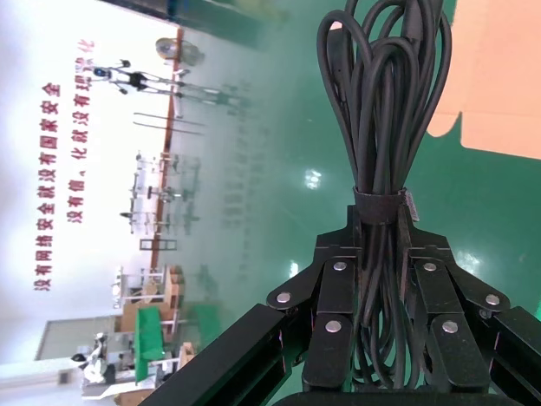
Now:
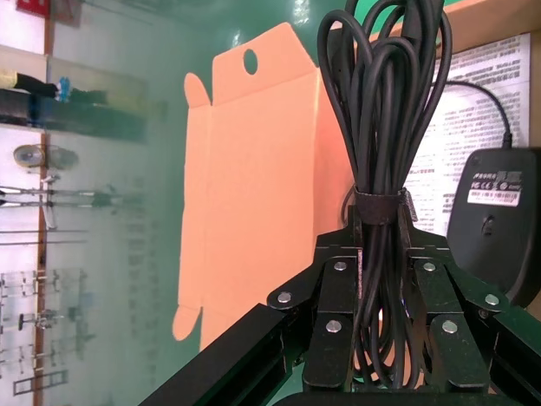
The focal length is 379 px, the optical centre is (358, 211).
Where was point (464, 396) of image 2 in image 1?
on the gripper
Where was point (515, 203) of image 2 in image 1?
out of view
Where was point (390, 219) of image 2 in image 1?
on the gripper
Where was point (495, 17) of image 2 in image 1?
out of view
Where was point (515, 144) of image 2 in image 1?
out of view
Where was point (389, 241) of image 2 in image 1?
moved
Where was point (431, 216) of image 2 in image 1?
out of view
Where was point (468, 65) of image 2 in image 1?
out of view
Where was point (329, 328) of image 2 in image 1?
on the gripper
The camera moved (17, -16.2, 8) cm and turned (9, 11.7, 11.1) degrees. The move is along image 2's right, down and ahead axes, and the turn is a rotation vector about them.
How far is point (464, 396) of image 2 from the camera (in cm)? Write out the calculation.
Same point in image 1: it moves with the camera, so can't triangulate
Depth by eye ≈ 7.0 cm
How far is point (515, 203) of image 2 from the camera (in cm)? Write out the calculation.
Same point in image 1: out of view, so can't triangulate
Depth by eye ≈ 21.6 cm
